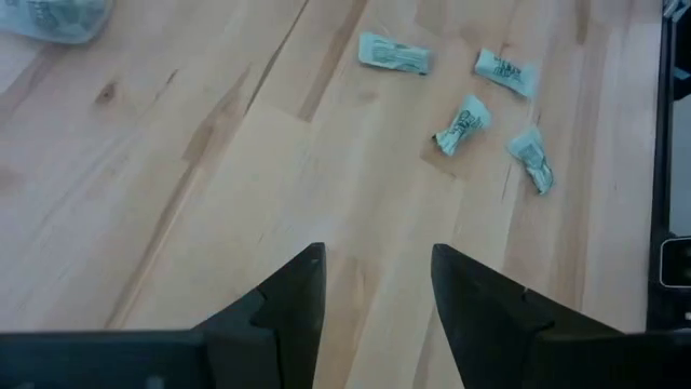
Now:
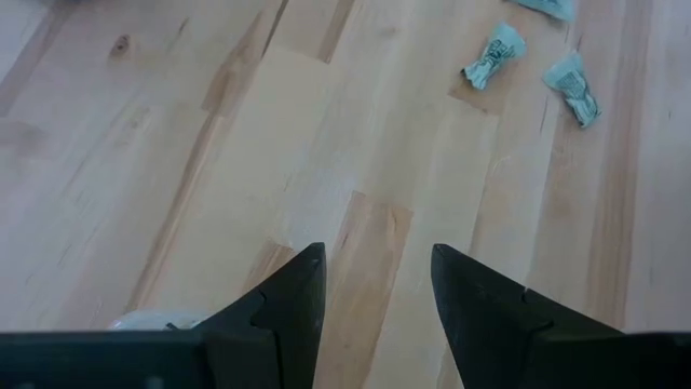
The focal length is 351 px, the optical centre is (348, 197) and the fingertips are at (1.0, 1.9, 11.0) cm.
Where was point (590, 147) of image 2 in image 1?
[546, 214]
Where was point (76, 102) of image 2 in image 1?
[56, 145]
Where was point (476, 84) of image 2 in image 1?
[446, 150]
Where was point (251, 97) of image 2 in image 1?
[232, 151]
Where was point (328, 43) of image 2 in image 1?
[310, 104]
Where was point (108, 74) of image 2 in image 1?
[92, 120]
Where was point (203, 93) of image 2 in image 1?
[185, 144]
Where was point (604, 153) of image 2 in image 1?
[558, 220]
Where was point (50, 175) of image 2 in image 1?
[21, 217]
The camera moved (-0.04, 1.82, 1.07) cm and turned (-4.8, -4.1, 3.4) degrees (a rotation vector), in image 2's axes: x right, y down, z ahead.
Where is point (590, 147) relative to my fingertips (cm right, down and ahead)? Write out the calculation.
In image 1: (546, 214)
Lens distortion: small
Corrected for the turn = (546, 214) rotated by (4.8, 4.1, -3.4) degrees = (581, 172)
Disparity in y = 172 - 147 = 25 px
Pixels from centre = 172 - 197 = -25 px
Depth = (focal length · move down - pixels from centre · move ahead) / disparity = (351 · 1.82 - (-25) · 1.07) / 25 = (638.82 - (-26.75)) / 25 = 665.57 / 25 = 26.6 cm
Right of the camera ≈ 18.6 cm
Down from the camera ≈ -3.9 cm
From the fingertips = (right, down, depth) - fingertips = (18.6, -3.9, 26.6) - (1.0, 1.9, 11.0) = (17.6, -5.8, 15.6) cm
Between the fingers? no
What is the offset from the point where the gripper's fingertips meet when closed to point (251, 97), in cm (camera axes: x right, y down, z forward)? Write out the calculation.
In image 1: (232, 151)
Lens distortion: small
Corrected for the turn = (232, 151) rotated by (4.8, 4.1, -3.4) degrees = (255, 128)
Disparity in y = 128 - 97 = 31 px
Pixels from centre = 128 - 197 = -69 px
Depth = (focal length · move down - pixels from centre · move ahead) / disparity = (351 · 1.82 - (-69) · 1.07) / 31 = (638.82 - (-73.83)) / 31 = 712.65 / 31 = 23.0 cm
Right of the camera = (x - centre x) · depth / focal length = (251 - 348) · 23.0 / 351 = -6.4 cm
Down from the camera = (y - centre y) · depth / focal length = (97 - 197) · 23.0 / 351 = -6.6 cm
From the fingertips = (right, down, depth) - fingertips = (-6.4, -6.6, 23.0) - (1.0, 1.9, 11.0) = (-7.4, -8.5, 12.0) cm
Between the fingers? no
